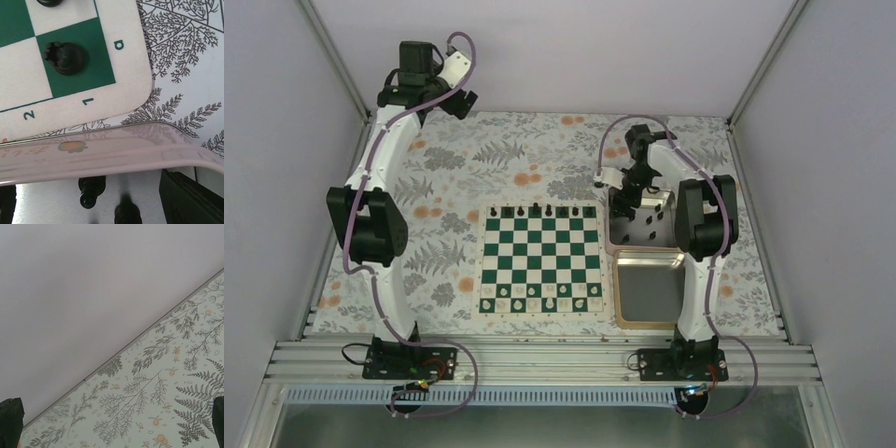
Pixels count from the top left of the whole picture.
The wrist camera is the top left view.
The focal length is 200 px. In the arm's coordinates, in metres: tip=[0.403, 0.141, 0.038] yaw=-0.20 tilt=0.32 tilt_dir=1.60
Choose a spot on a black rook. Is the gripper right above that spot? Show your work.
Black rook: pixel (65, 58)
Spot straight below the gripper: (94, 169)
Offset right in the picture ≈ -0.011 m
Offset up in the picture ≈ 0.059 m
Picture right, in the arm's axes = (cos(yaw), sin(yaw)) = (cos(-0.20), sin(-0.20)) = (0.980, -0.199)
Picture up, in the arm's axes = (-sin(yaw), cos(yaw)) = (0.199, 0.980)
Move = offset right · picture right + offset up · picture up = -0.011 · (0.980, -0.199) + 0.059 · (0.199, 0.980) = (0.001, 0.060) m
New position = tip + move = (0.403, 0.141) + (0.001, 0.060) = (0.404, 0.201) m
Distance to move = √(0.001² + 0.060²) = 0.060 m
Lined up (within 0.02 m)? 0.060 ≥ 0.02, so no
